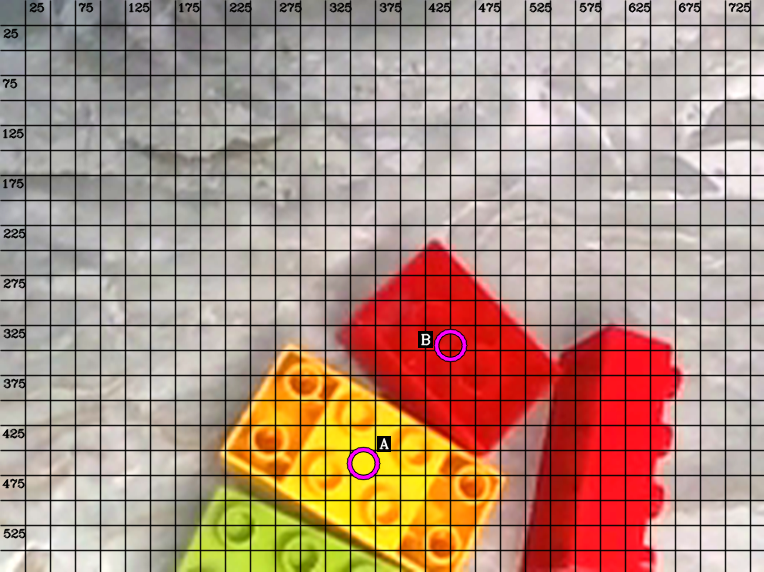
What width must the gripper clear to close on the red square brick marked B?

0.05 meters

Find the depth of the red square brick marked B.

0.33 meters

